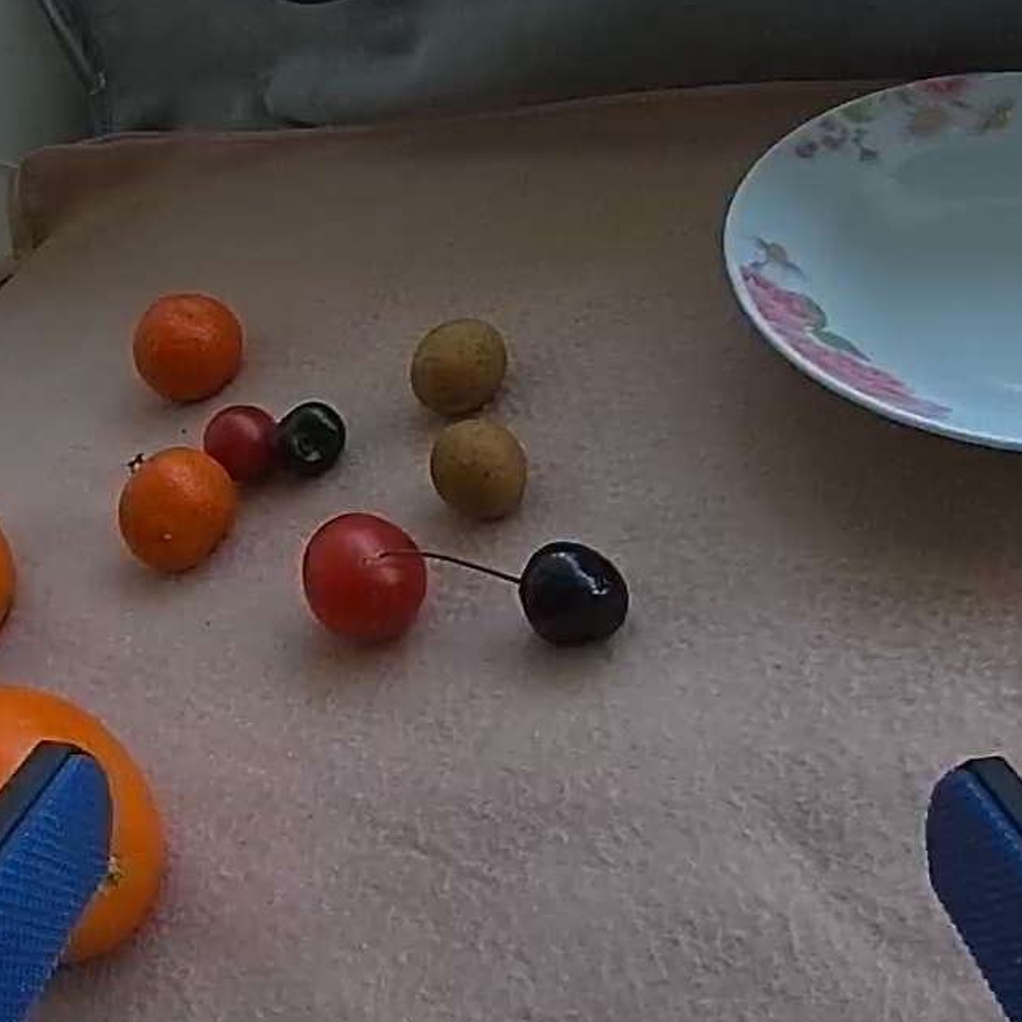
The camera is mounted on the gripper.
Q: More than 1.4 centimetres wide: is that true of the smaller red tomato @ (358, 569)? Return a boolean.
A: true
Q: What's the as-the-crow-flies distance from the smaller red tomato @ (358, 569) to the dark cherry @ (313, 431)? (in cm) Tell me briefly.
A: That's roughly 7.3 centimetres.
